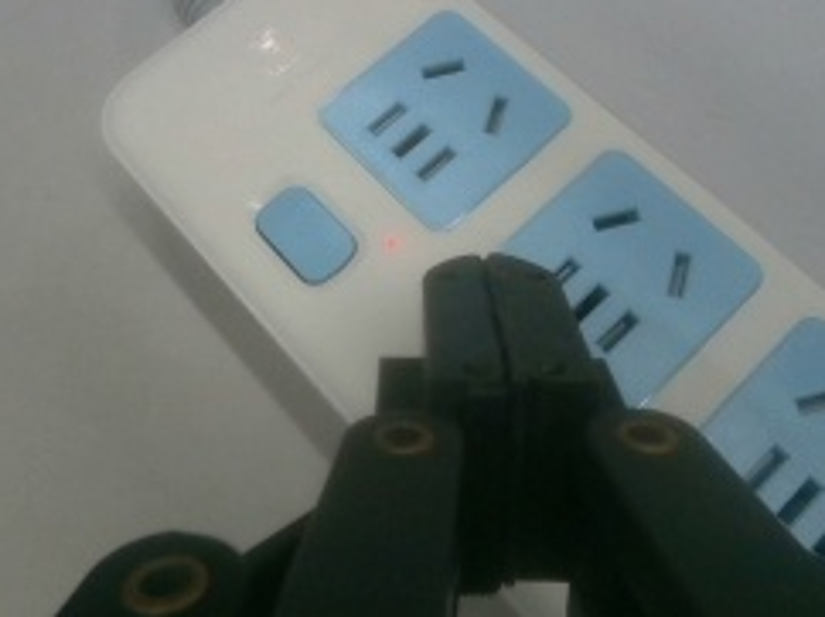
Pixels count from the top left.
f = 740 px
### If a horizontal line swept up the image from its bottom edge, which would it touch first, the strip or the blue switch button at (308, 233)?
the blue switch button

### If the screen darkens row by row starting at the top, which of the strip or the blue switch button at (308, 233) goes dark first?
the strip

